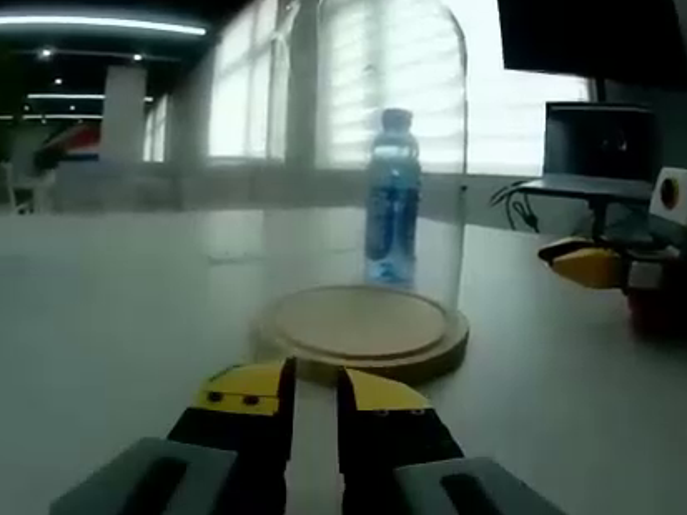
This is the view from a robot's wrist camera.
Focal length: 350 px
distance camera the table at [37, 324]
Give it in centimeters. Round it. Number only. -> 22
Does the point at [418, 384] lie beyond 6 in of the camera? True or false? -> True
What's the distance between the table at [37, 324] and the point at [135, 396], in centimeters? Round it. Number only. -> 15
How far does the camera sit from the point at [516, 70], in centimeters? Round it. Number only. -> 78
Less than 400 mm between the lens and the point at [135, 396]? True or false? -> True
